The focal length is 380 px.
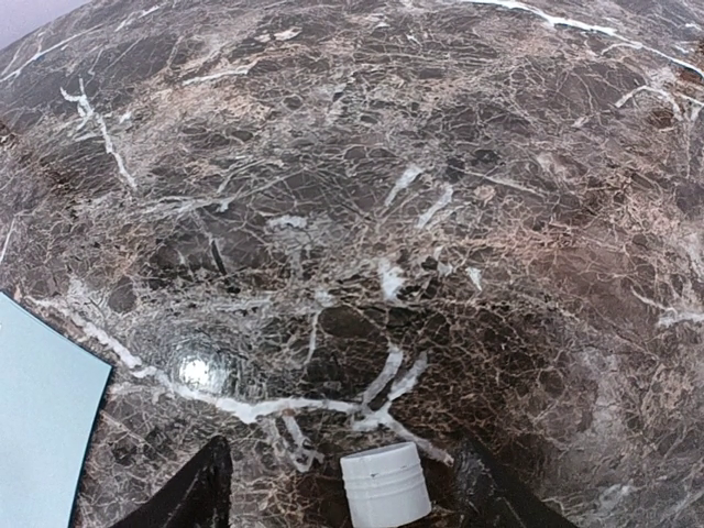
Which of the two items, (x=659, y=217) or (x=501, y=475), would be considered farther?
(x=659, y=217)

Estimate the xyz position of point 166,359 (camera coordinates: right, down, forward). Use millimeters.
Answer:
(-68, 37, 133)

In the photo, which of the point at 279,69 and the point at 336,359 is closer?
the point at 336,359

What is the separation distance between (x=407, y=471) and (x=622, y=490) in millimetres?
88

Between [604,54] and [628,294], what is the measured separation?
157mm

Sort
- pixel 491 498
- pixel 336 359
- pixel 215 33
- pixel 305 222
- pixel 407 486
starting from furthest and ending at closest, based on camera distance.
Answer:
pixel 215 33, pixel 305 222, pixel 336 359, pixel 407 486, pixel 491 498

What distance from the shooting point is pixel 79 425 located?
125 mm

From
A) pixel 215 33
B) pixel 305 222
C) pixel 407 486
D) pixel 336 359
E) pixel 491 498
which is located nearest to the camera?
pixel 491 498

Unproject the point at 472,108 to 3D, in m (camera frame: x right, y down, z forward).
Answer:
(0.061, -0.073, 0.159)

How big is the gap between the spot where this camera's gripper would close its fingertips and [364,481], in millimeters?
11

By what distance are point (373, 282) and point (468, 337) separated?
3.9cm

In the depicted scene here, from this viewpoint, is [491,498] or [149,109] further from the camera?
[149,109]

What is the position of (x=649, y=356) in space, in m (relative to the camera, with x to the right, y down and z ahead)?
(0.120, 0.036, 0.110)

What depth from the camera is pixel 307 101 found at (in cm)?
17.1

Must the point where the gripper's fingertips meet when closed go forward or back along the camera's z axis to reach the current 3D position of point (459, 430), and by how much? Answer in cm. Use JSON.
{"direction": "forward", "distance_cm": 1.9}

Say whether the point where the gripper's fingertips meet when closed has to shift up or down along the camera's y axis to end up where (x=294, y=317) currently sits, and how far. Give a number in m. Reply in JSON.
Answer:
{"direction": "up", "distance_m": 0.033}

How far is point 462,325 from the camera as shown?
4.94 inches

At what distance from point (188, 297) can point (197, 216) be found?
0.04 meters

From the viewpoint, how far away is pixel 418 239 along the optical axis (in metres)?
0.14

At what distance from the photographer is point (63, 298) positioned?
0.15m

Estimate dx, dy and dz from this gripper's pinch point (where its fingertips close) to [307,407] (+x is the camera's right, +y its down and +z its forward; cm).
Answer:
(-1.2, -0.3, 2.8)

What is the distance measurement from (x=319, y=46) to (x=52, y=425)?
23.7cm

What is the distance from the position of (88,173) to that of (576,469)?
269 millimetres

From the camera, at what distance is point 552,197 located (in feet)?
0.46

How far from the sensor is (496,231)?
0.14 metres

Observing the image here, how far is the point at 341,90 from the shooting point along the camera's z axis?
172mm

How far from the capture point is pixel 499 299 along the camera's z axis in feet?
0.42
